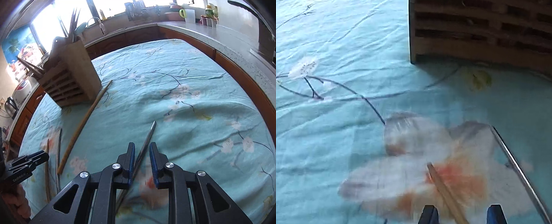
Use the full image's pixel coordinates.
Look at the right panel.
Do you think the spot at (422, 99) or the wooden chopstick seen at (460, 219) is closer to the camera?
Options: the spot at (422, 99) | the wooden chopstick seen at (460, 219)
the wooden chopstick seen at (460, 219)
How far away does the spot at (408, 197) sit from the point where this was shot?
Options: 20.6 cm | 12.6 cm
12.6 cm
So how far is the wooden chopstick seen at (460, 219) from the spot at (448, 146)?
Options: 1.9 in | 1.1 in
1.9 in
